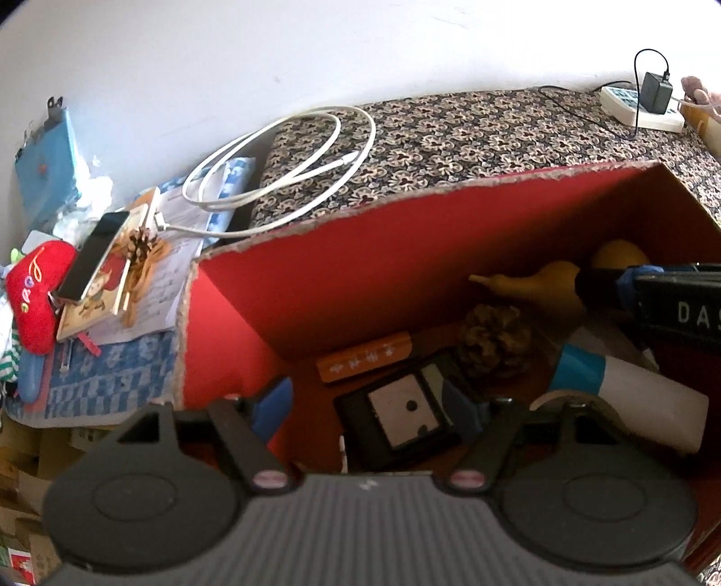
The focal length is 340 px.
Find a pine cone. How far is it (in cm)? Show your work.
Pixel: (494, 336)
Edge pixels: (493, 375), (497, 306)
Apparent size = sqrt((497 - 493)**2 + (375 - 306)**2) = 69 px
Actual size ~ 4.4 cm
Distance from the camera = focal length * actual size / apparent size = 340 * 4.4 / 69 = 21.7 cm
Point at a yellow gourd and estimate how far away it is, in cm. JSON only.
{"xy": [549, 290], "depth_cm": 18.8}
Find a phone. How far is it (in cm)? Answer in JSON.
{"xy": [93, 253], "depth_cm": 37.1}
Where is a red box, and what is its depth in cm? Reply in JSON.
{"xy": [271, 302], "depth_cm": 18.7}
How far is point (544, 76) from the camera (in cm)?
43.5
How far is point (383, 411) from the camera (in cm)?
20.0
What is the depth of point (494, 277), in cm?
20.0
